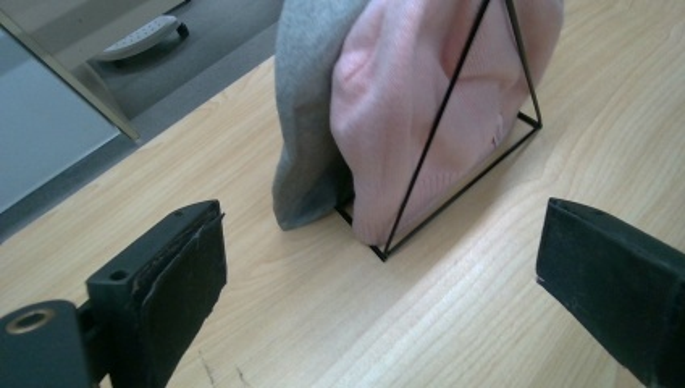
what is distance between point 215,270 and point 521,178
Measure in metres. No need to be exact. 0.28 m
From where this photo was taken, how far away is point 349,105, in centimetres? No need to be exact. 19 cm
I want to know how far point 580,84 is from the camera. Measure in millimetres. 329 mm
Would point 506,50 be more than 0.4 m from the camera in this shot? no
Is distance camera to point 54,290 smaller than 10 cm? no
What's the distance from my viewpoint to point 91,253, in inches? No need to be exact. 14 in
